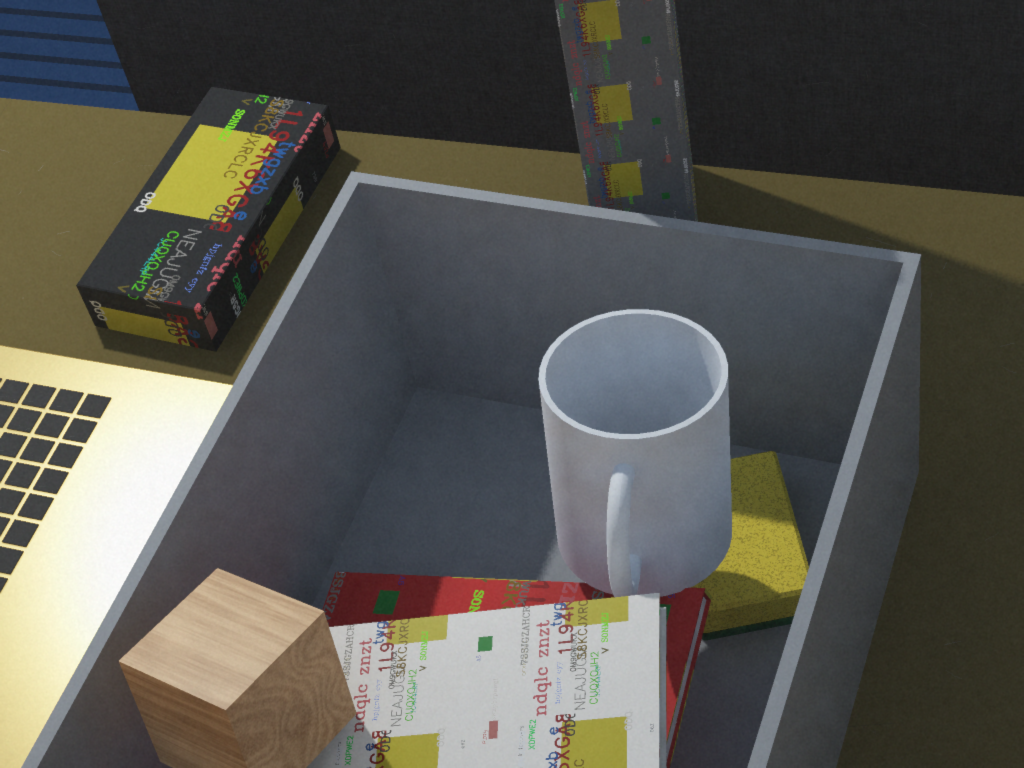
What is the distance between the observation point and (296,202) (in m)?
1.261

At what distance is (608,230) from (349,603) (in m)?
0.235

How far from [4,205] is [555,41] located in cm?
45.4

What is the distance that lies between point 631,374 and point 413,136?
0.754 m

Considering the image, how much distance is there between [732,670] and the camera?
1.000 meters

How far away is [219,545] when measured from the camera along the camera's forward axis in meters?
0.950

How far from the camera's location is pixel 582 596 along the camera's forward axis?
96.1 cm

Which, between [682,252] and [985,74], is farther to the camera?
[985,74]

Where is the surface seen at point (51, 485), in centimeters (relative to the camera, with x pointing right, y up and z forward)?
(-26.5, -5.8, 113.5)

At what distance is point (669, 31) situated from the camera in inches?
36.79

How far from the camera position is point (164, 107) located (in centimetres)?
172.6

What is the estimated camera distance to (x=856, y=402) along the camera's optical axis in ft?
3.374

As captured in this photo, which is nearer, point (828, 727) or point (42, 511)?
point (828, 727)

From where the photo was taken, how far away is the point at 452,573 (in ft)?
3.495

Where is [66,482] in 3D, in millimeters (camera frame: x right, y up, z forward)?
(-257, -57, 1136)

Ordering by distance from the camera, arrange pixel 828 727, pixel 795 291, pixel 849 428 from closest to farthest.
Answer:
1. pixel 828 727
2. pixel 795 291
3. pixel 849 428

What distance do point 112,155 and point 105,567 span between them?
0.356 meters

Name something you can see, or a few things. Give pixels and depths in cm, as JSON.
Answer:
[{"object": "box", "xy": [210, 218], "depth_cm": 122.3}]
